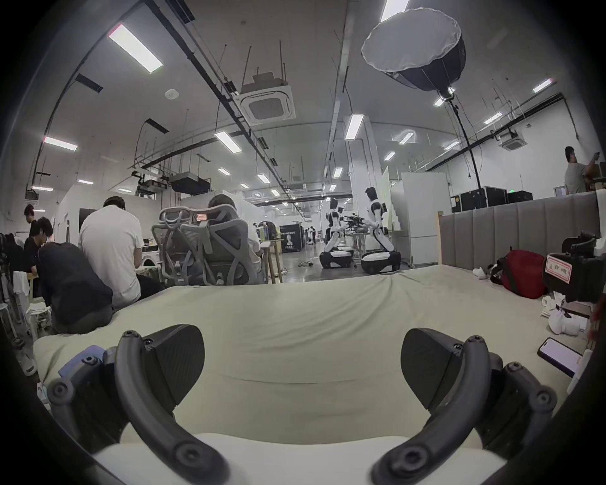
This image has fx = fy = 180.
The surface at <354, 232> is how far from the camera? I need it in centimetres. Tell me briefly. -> The camera sees the surface at <354, 232> at a depth of 383.9 cm.
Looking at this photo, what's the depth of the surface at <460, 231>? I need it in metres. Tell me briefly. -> The distance from the camera to the surface at <460, 231> is 0.812 m.
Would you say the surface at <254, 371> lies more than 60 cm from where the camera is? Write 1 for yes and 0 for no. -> 0
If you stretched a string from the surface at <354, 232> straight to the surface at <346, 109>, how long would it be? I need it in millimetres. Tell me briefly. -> The real-world distance between the surface at <354, 232> and the surface at <346, 109> is approximately 4426 mm.
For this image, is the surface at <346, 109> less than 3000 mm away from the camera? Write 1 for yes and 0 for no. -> 0
